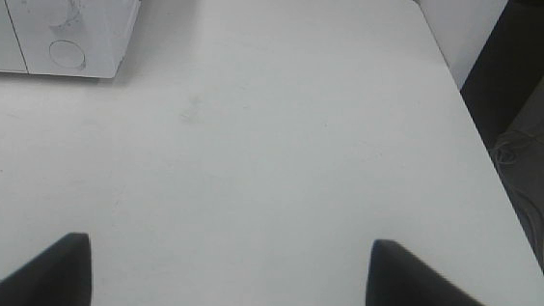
In this camera frame, is the microwave at pixel (x=26, y=2) above or below where the gripper is pointing, i.e. should it move up or down? Use a full sentence.
Going by the hand-eye camera, the hand must shift toward the microwave at pixel (x=26, y=2) up.
Sideways adjustment for the microwave at pixel (x=26, y=2)? Use a full sentence.
I need to move sideways to line up with the microwave at pixel (x=26, y=2), and the move is 18.9cm left.
Would the hand remain short of the microwave at pixel (x=26, y=2) following a 87cm forward move along its axis? Answer yes or no.
No.
